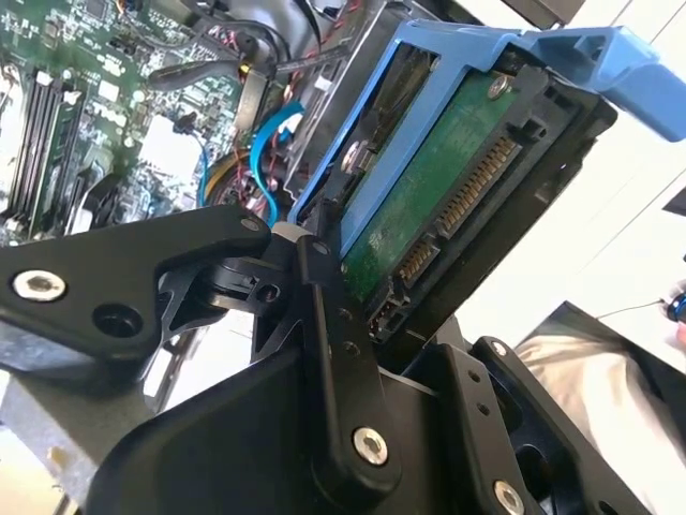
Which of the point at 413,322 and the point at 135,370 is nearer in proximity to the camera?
the point at 135,370

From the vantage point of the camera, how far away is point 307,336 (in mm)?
87

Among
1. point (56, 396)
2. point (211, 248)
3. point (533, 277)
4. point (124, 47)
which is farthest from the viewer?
point (533, 277)

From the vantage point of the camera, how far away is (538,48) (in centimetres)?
9.0

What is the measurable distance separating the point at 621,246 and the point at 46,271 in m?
0.512

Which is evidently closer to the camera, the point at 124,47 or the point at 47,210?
the point at 124,47

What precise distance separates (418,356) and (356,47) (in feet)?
0.543

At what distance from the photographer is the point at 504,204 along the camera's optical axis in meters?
0.092

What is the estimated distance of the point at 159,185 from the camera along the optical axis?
1.234 ft

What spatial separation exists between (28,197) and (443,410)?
0.414 meters

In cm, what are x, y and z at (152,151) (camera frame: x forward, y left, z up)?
(35.9, 16.0, 8.8)

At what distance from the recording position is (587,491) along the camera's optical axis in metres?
0.082

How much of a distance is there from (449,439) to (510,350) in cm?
4.8

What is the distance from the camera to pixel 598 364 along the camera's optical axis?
0.770m

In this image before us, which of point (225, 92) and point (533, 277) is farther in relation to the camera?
point (533, 277)

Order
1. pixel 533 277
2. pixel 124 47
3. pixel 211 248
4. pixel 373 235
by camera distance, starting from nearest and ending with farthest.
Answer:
pixel 211 248
pixel 373 235
pixel 124 47
pixel 533 277

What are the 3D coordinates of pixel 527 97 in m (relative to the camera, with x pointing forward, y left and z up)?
(0.086, -0.038, 0.032)

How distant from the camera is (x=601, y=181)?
0.401m

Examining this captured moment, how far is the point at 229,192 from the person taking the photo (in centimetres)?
34.0

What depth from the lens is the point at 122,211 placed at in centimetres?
38.9

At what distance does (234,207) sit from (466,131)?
0.201 ft

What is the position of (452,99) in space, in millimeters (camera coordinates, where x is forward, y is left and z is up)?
(112, -29, 41)
